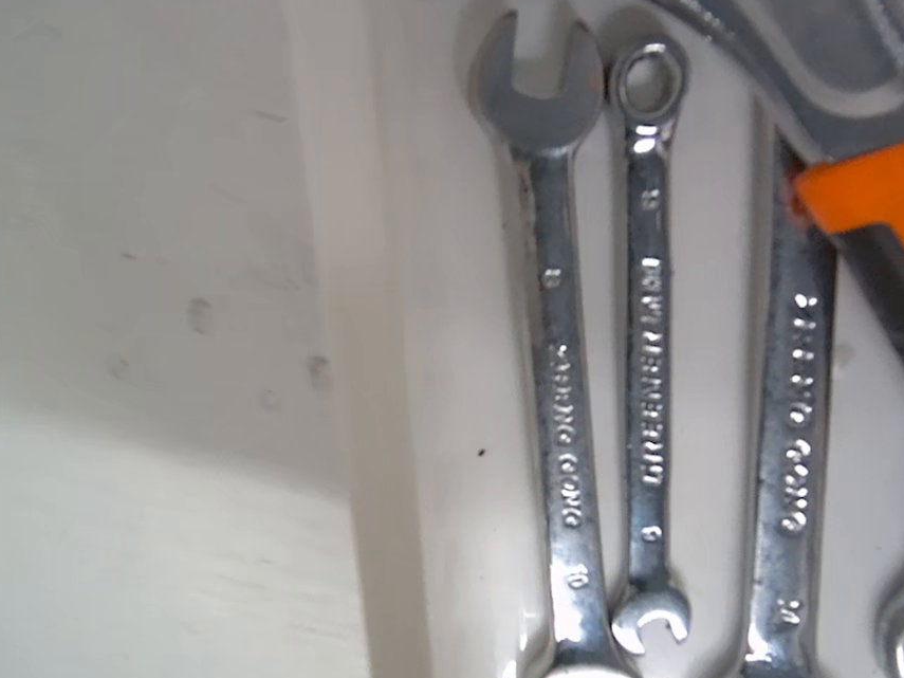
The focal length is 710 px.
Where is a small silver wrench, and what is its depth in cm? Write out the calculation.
Position in the image: (651, 72)
Opposite edges: (648, 38), (650, 622)
Span in the image = √((650 - 648)² + (622 - 38)²) = 584 px
Physical span ≈ 9.6 cm
Depth = focal length × physical span / span in the image = 710 × 9.6 / 584 = 11.7 cm
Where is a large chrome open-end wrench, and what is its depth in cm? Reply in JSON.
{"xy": [538, 125], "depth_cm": 11.3}
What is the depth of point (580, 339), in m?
0.12
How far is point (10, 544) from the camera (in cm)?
13.1
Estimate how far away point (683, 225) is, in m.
0.12
